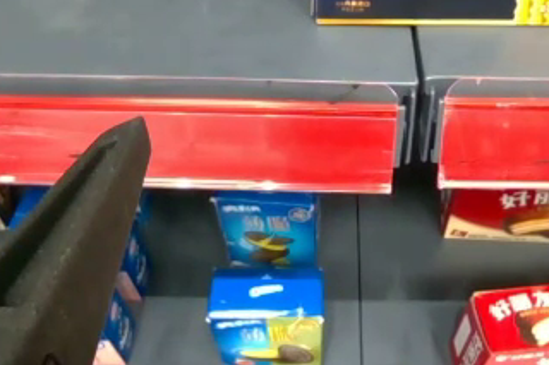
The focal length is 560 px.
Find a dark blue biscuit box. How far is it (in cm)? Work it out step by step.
Location: (268, 218)
Edges: (222, 229), (316, 229)
Size in pixels = 316 - 222 = 94 px
Physical size: about 9.3 cm
Depth = focal length * physical size / size in pixels = 560 * 9.3 / 94 = 55.4 cm
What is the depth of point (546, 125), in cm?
22.7
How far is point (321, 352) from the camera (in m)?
0.50
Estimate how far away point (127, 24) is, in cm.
25.4
